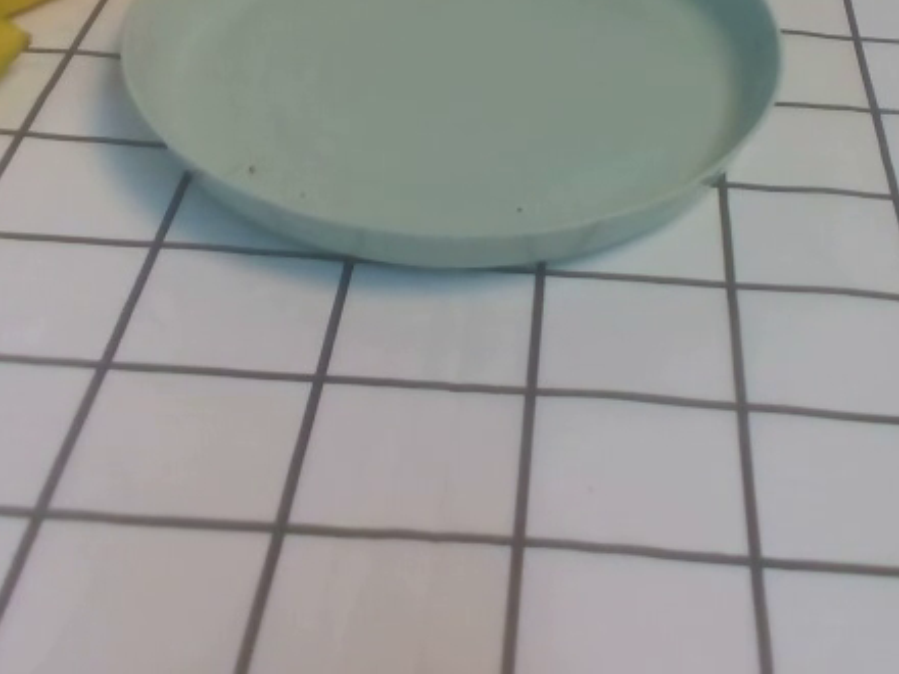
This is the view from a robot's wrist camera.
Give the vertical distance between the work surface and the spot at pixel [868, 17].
0.0 in
